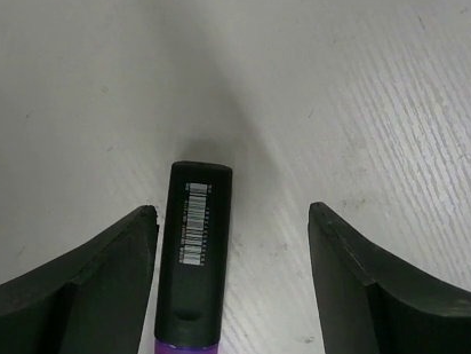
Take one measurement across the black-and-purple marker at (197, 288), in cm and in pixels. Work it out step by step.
Real span: about 2.5 cm
Endpoints: (159, 285), (223, 291)
Span in the image = sqrt((223 - 159)^2 + (291 - 285)^2) = 64 px
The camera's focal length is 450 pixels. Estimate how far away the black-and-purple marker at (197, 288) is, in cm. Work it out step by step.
Distance = focal length * real span / span in the image = 450 * 2.5 / 64 = 17.6 cm
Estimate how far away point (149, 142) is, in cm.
18.0
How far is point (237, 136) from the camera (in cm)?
17.8
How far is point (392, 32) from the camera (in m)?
0.169
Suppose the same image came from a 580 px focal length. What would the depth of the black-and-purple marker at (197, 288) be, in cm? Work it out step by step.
Distance = focal length * real span / span in the image = 580 * 2.5 / 64 = 22.7 cm
